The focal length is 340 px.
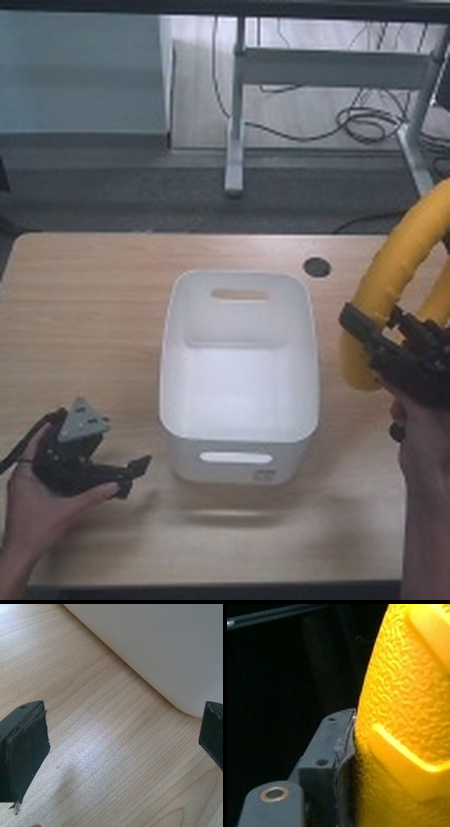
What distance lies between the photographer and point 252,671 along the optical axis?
139.5cm

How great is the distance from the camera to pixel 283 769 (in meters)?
1.511

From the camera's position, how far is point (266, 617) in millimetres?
1340

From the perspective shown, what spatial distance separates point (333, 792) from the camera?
7.3 centimetres

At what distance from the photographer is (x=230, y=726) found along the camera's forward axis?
53.32 inches

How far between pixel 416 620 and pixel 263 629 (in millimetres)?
1419

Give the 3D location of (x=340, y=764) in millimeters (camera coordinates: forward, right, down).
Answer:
(75, 1, 11)

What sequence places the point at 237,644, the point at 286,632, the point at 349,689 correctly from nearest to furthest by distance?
the point at 237,644 → the point at 286,632 → the point at 349,689

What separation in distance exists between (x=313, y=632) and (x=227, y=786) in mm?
750

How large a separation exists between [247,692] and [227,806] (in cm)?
44.5

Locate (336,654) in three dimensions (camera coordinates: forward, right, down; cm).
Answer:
(164.9, 0.0, -29.8)

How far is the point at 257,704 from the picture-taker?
4.647 feet

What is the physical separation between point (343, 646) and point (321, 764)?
1.540m

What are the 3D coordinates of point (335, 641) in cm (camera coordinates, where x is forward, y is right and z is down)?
(160.7, -0.7, -34.9)

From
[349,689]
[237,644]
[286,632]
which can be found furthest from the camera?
[349,689]

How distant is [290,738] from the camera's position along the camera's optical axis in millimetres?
1528

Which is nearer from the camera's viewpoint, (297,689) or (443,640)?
(443,640)

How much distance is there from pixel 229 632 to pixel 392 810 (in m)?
1.356

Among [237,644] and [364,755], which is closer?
[364,755]

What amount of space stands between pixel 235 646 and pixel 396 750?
1359mm

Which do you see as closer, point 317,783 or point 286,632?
point 317,783

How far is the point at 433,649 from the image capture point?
63 mm

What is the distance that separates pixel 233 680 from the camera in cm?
135.1
